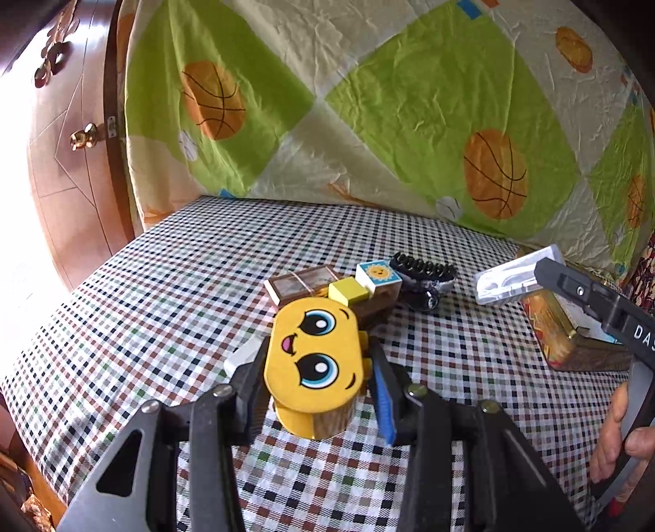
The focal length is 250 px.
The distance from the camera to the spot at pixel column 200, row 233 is 14 inches.
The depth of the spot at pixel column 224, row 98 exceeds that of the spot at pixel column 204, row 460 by 11 inches.
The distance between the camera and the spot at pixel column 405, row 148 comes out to 14 inches.
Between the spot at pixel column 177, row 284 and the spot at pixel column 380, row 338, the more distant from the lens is the spot at pixel column 177, row 284.
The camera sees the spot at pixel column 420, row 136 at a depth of 13 inches.
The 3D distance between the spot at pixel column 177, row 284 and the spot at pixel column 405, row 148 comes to 15 inches.
